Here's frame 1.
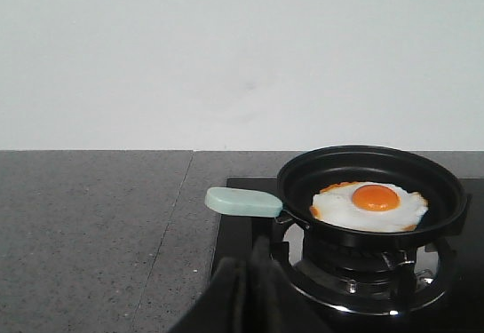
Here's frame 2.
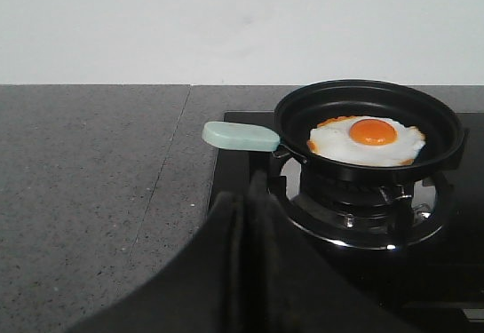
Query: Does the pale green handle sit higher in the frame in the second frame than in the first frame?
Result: Yes
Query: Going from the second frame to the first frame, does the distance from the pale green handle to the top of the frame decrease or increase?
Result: Increase
